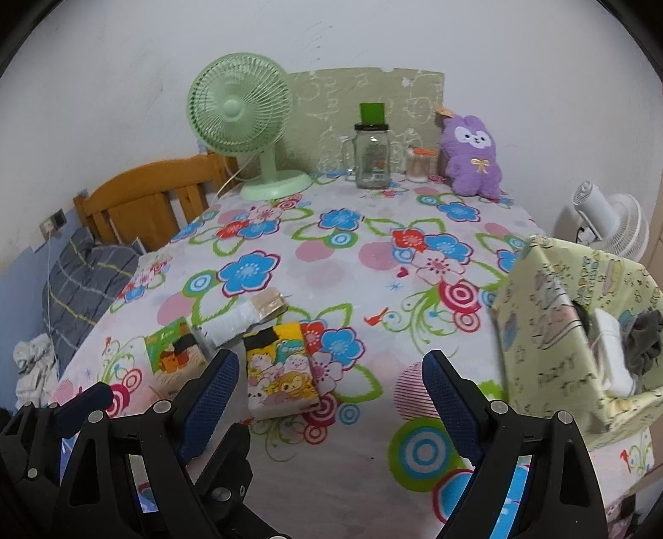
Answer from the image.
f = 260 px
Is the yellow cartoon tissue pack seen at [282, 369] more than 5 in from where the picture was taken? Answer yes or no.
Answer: yes
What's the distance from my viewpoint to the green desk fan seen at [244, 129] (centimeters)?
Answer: ~40.6 cm
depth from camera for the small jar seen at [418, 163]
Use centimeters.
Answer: ~53.0 cm
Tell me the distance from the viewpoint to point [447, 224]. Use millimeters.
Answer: ~386 mm
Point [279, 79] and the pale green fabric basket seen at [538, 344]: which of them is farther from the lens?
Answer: point [279, 79]
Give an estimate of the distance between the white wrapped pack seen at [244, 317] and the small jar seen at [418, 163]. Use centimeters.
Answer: ~49.7 cm
